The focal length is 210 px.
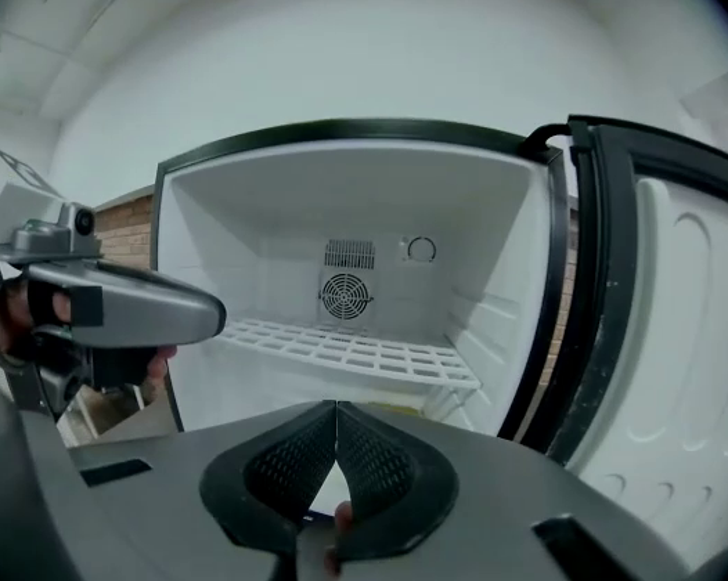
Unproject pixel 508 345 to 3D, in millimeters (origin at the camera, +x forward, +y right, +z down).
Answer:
(157, 123, 45)

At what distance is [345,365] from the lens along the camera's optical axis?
20.4cm

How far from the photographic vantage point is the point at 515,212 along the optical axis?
156mm

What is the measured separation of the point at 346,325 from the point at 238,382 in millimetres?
237

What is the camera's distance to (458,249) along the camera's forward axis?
29.4 centimetres

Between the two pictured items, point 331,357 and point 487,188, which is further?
point 331,357

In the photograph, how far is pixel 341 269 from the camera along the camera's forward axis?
367mm

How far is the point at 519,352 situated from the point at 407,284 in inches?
8.88

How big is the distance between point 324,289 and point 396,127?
11.21 inches

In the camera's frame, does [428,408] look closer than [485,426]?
No

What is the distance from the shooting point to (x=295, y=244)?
0.373 m

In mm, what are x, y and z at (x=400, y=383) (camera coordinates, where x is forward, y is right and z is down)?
(374, 72, 177)

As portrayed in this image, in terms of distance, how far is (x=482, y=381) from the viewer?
18.8 cm

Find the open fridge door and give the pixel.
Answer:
(707, 357)

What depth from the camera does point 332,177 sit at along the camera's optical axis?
19.1 centimetres

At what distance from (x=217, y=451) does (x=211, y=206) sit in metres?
0.307

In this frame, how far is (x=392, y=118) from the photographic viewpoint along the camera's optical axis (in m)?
0.135

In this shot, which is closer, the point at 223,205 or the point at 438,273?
the point at 223,205
